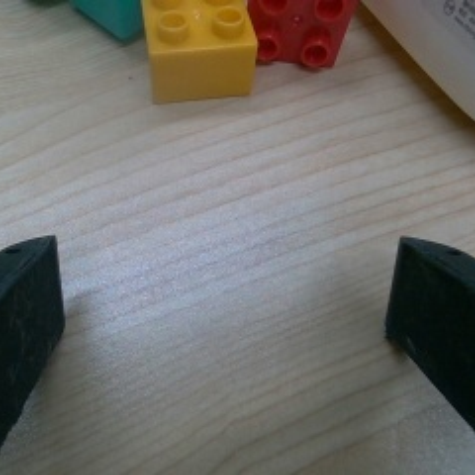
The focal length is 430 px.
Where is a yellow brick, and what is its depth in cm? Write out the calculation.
Location: (200, 32)
Edges: (148, 52), (256, 41)
Apparent size = √((256 - 148)² + (52 - 41)²) = 109 px
Physical size ≈ 3.1 cm
Depth = focal length · physical size / apparent size = 430 · 3.1 / 109 = 12.2 cm
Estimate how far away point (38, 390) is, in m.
0.095
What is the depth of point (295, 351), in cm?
9.9
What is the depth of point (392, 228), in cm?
11.5
